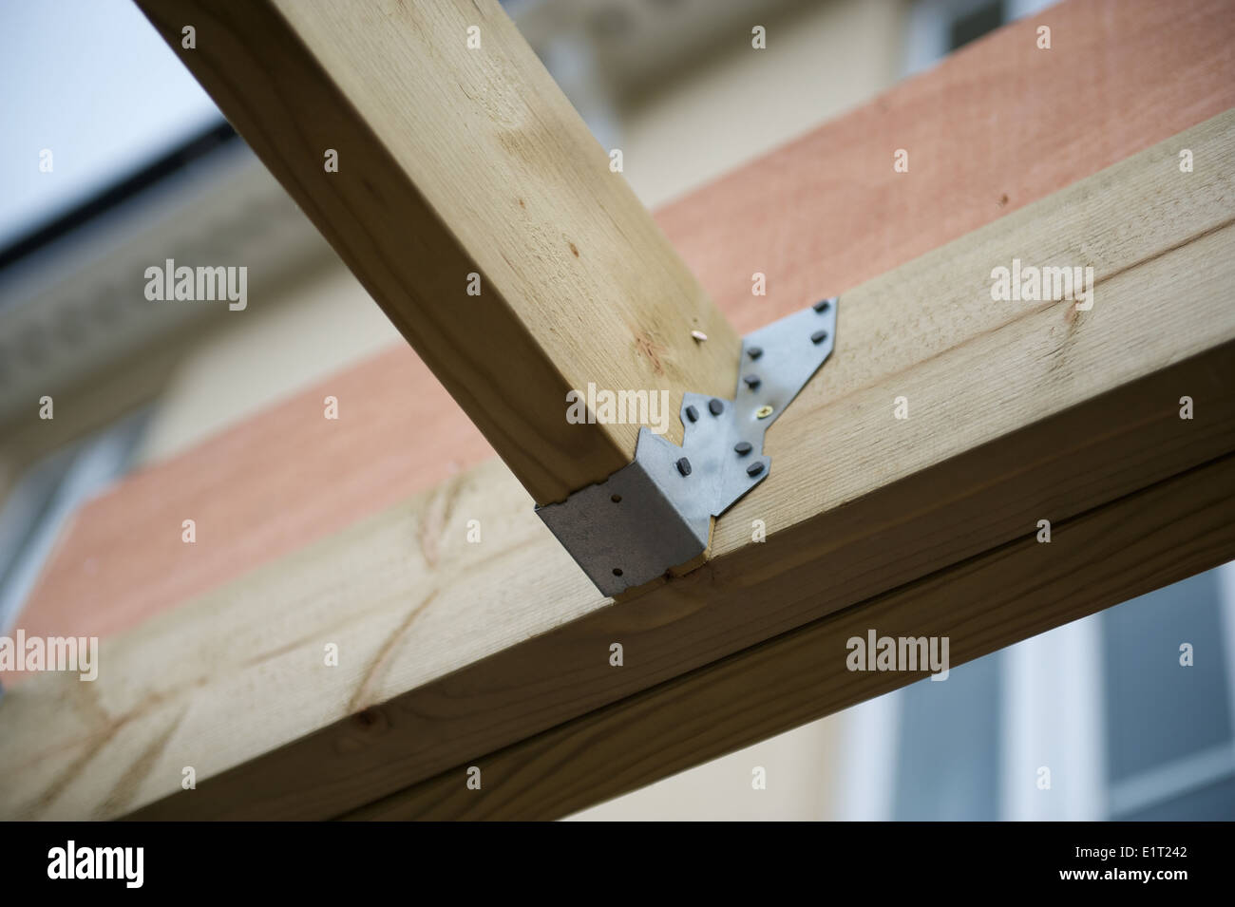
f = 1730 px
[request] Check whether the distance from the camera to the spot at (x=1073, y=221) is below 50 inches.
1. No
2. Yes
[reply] 2. Yes
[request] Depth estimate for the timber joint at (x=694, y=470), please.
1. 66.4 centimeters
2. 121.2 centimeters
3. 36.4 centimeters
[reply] 1. 66.4 centimeters
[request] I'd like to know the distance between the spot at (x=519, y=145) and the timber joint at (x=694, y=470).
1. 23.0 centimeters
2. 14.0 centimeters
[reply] 2. 14.0 centimeters
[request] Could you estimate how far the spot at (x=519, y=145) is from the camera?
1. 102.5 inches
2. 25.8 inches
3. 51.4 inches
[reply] 2. 25.8 inches
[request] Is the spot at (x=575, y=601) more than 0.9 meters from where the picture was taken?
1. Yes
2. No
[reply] 2. No
